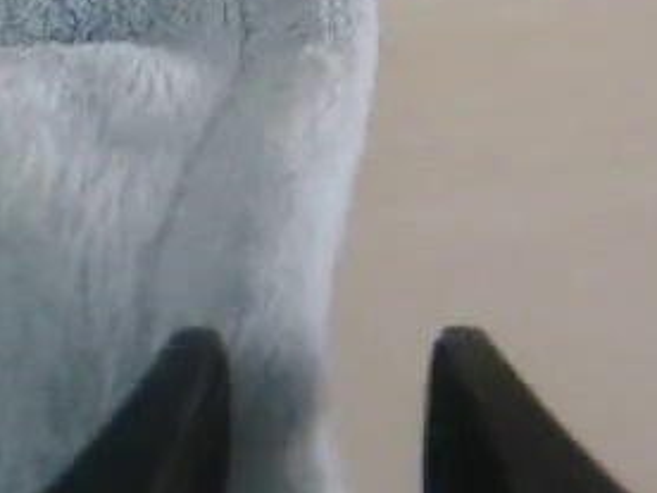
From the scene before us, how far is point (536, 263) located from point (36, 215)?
9.8cm

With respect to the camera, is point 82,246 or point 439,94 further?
point 439,94

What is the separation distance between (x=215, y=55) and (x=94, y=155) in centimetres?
2.4

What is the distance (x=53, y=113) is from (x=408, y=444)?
0.328 ft

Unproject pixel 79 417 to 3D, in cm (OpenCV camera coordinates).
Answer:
(-3.2, 2.1, 15.3)

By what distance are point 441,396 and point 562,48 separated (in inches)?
4.41

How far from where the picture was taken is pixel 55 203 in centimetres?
15.3

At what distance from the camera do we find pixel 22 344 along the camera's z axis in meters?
0.154

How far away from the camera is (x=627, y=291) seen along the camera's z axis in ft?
0.708

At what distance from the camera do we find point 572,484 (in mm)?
90

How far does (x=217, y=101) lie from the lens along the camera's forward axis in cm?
16.4

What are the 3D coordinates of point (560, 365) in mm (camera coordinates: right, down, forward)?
(43, 22, 220)

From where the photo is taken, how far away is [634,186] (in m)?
0.211

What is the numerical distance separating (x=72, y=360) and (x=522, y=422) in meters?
0.072

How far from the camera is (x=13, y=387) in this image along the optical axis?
154 mm

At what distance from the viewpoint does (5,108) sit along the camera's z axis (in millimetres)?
156

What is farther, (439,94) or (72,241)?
(439,94)

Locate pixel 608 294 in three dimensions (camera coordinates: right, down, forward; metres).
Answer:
(0.051, 0.009, 0.216)

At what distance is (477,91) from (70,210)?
0.275 ft

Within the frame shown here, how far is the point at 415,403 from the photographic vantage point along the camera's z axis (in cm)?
22.1
